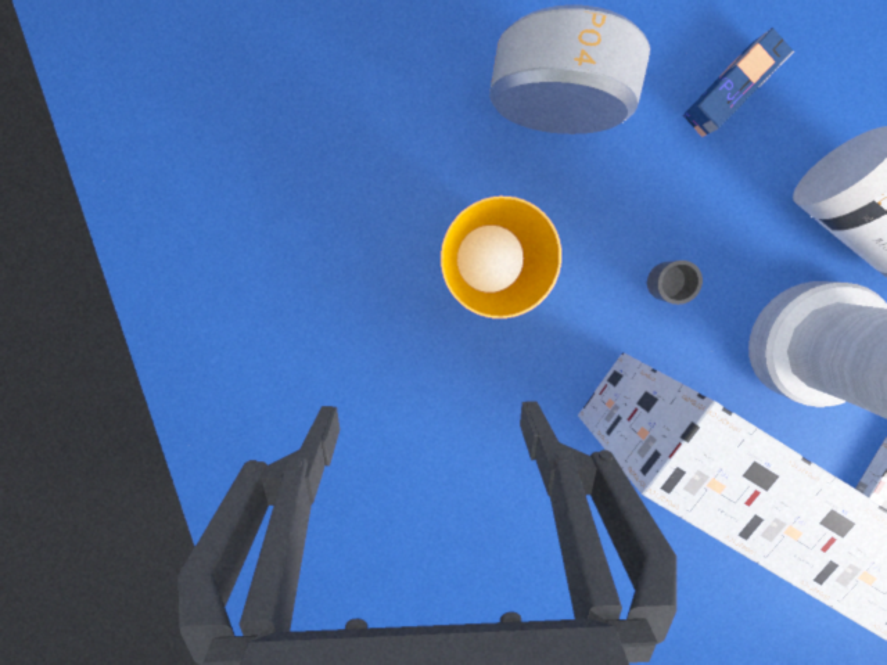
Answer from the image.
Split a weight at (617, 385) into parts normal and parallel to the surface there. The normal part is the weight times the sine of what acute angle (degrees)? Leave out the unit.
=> 0
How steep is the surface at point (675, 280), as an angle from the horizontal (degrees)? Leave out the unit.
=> 1
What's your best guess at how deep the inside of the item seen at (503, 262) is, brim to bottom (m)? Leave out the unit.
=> 0.07
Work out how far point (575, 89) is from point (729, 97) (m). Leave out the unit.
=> 0.13
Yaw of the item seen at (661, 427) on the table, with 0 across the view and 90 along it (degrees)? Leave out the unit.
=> 32
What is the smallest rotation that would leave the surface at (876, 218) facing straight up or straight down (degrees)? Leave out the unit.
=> 49
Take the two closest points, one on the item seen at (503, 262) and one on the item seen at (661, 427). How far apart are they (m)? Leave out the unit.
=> 0.09
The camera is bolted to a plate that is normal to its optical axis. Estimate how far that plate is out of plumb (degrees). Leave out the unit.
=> 80
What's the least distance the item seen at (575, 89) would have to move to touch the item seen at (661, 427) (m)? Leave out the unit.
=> 0.15
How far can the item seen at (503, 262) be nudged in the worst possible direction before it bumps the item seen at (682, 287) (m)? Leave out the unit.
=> 0.09
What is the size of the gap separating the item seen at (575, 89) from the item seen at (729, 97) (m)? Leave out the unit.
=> 0.05
